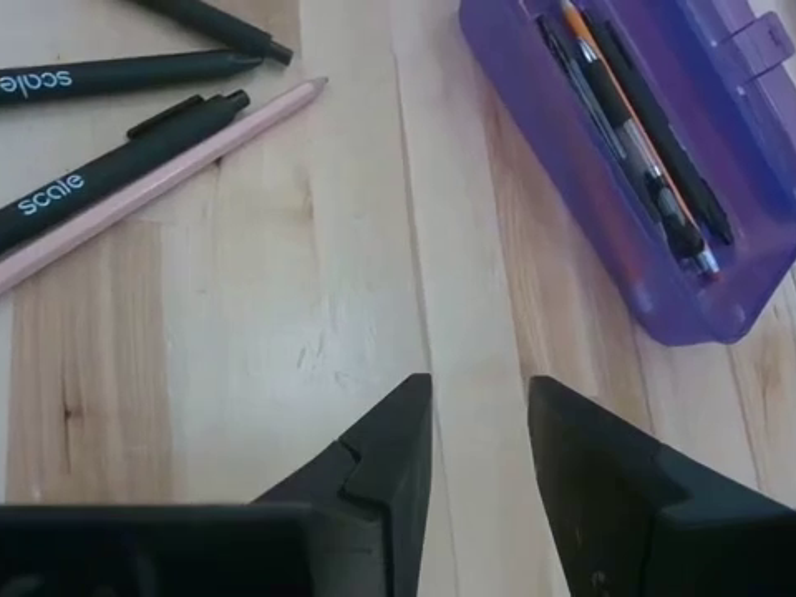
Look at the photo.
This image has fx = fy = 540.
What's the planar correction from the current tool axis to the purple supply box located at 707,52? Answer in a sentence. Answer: It's 15.1 cm to the right and 8.4 cm up.
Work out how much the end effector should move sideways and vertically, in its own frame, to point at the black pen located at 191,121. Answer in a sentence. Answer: The in-plane displacement from the gripper axis to the black pen located at 191,121 amounts to 9.2 cm to the left and 4.9 cm up.
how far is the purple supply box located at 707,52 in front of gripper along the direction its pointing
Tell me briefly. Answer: The purple supply box located at 707,52: 24.9 cm.
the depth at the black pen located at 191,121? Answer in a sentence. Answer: I'd estimate 18.1 cm.
